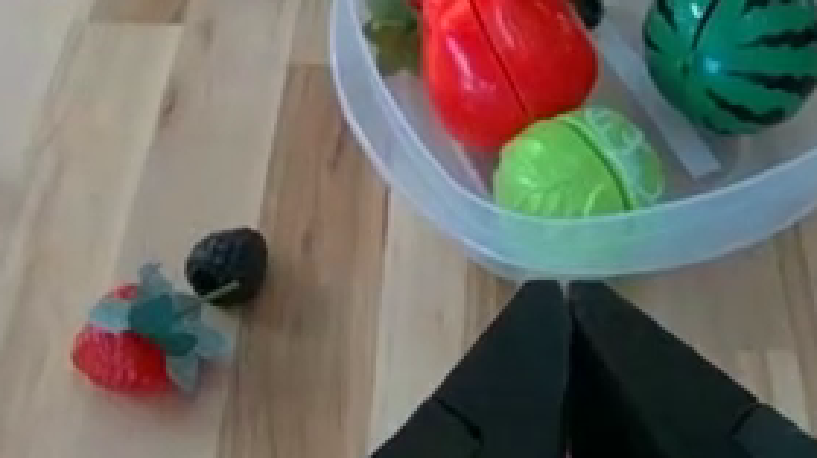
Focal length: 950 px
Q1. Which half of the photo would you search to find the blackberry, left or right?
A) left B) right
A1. A

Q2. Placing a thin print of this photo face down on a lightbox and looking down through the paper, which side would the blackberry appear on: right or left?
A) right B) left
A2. A

